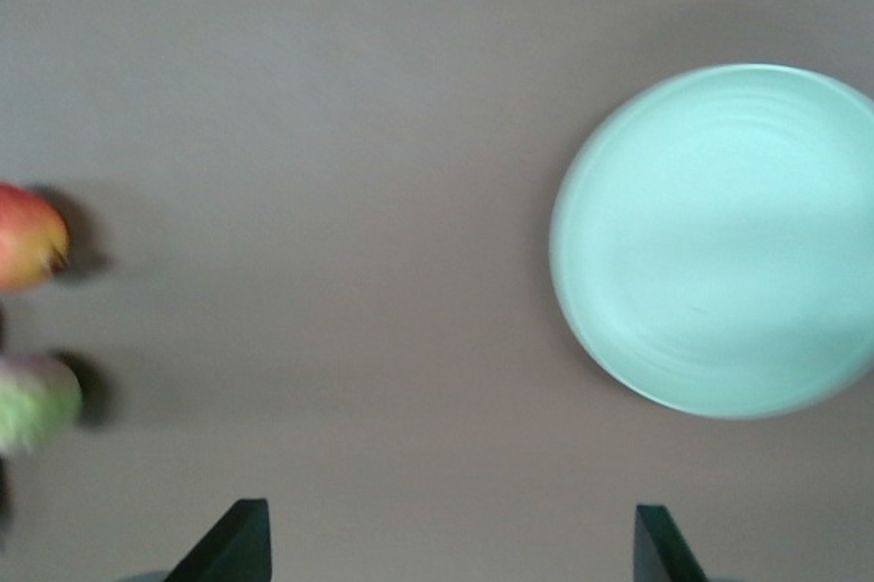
Which side of centre, left or right, is the only one the yellow-green fruit at <31, 390> is absent from? right
If you stood opposite the camera facing the lens, which side is the yellow-green fruit at <31, 390> on, right or left? right
For someone behind the camera facing the same way, is the pale green plate at <745, 219> on their left-hand side? no
